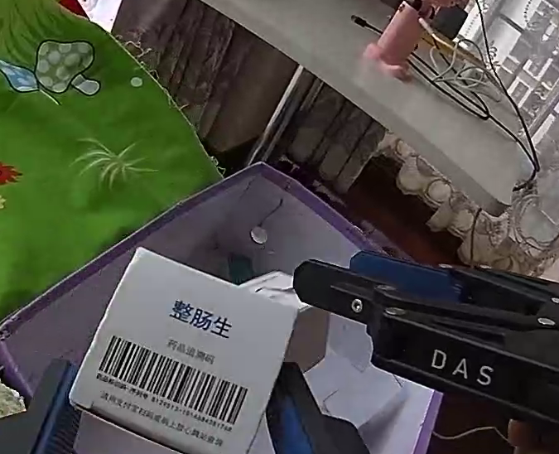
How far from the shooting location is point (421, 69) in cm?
69.6

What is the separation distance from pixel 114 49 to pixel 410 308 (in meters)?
0.36

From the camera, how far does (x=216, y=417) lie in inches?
3.81

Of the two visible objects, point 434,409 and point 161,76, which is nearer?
point 434,409

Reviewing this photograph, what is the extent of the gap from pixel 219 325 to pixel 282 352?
1.4 centimetres

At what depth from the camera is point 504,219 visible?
1.53 m

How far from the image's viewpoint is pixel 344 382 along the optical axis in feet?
1.58

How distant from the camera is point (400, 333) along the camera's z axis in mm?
149

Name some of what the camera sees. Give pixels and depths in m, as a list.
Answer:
- white barcoded medicine carton (183,358): 0.098 m

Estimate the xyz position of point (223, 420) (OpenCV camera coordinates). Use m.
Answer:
(-0.010, 0.039, 0.097)

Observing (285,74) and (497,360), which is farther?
(285,74)

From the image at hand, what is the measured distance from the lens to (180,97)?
3.998ft

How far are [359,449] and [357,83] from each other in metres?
0.46

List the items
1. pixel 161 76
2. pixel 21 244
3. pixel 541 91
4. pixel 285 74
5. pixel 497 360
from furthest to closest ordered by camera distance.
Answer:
pixel 541 91 > pixel 285 74 > pixel 161 76 > pixel 21 244 > pixel 497 360

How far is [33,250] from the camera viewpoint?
0.922 feet

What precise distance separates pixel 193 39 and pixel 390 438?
3.176ft

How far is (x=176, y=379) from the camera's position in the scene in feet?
0.32

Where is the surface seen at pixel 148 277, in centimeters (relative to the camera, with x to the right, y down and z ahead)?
(-2.6, 1.0, 10.1)
